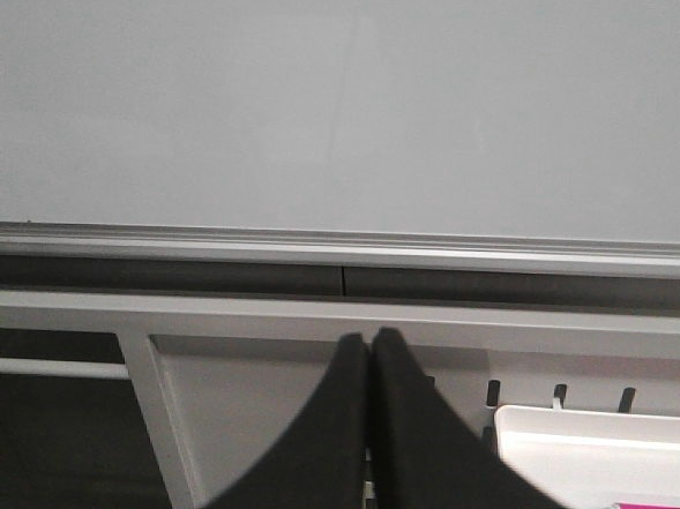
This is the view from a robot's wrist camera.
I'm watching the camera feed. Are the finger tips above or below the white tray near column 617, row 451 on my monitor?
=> Above.
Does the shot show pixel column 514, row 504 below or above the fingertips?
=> Below.
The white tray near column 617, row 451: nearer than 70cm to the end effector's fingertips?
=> Yes.
